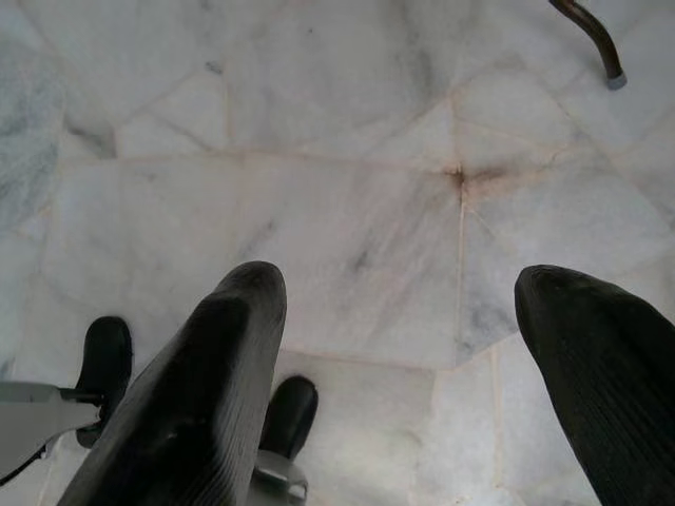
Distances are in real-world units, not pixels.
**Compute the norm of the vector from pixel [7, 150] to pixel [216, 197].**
Just about 37.3 centimetres.

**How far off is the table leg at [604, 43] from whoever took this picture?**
Close to 64.3 centimetres.

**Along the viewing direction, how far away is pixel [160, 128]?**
The depth is 71.8 centimetres.

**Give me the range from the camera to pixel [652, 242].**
Around 67.7 centimetres.

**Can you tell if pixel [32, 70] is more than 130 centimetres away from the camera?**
no

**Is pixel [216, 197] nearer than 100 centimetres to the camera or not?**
yes

